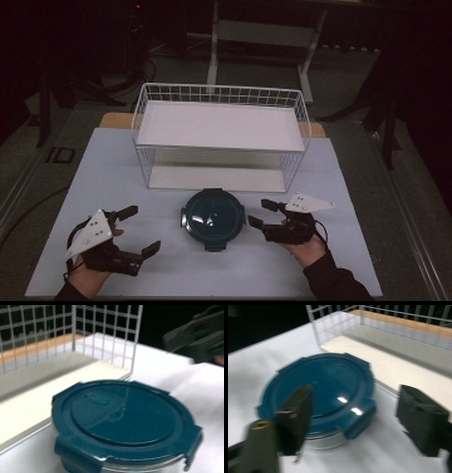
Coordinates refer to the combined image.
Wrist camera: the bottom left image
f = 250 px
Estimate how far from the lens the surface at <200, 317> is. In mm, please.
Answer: 342
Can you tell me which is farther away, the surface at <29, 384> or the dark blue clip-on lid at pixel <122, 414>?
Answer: surface at <29, 384>
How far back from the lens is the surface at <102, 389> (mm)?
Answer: 298
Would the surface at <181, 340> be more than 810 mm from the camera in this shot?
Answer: No
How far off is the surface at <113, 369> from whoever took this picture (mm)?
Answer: 493
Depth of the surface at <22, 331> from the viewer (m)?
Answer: 0.533
